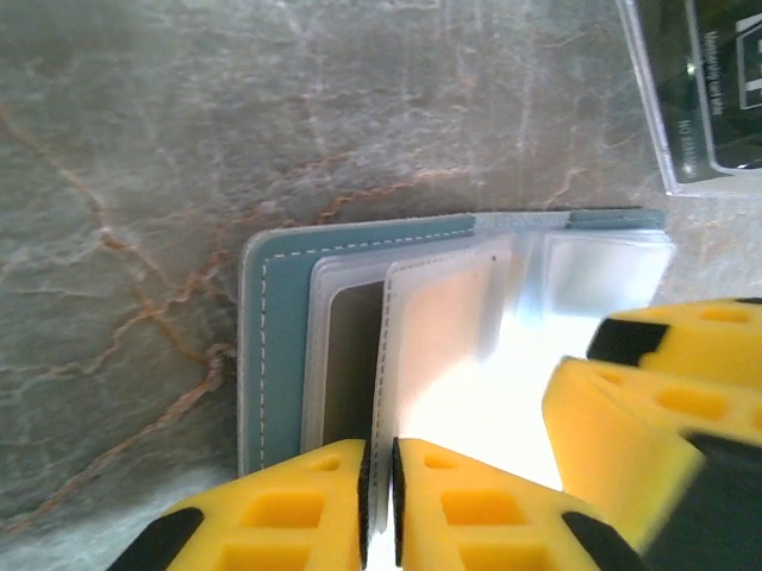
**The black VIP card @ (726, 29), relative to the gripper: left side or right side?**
right

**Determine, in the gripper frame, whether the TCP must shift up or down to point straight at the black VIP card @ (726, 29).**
up

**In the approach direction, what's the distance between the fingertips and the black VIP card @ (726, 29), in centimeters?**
6.9

